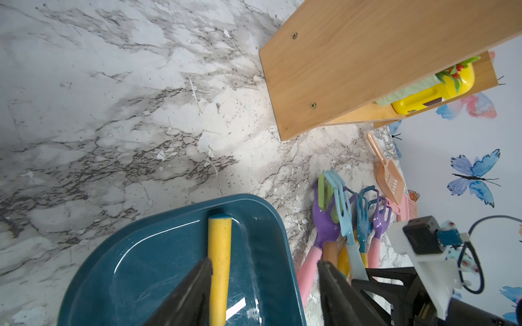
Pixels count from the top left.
In 3D, how far are the fingertips from the yellow handle located at [220, 222], in cm?
10.8 cm
